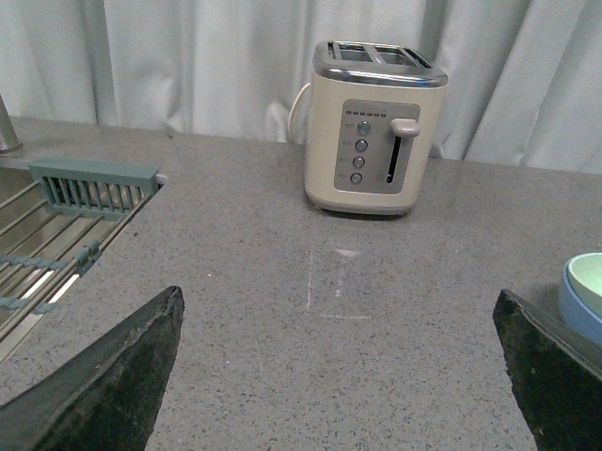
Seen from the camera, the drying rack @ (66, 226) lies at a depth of 567 mm.
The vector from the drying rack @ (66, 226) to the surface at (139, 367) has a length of 588 mm.
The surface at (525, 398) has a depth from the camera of 87 mm.
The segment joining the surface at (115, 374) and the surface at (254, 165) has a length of 585 mm.
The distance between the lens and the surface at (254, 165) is 636 mm.
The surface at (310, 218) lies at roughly 499 mm from the camera.
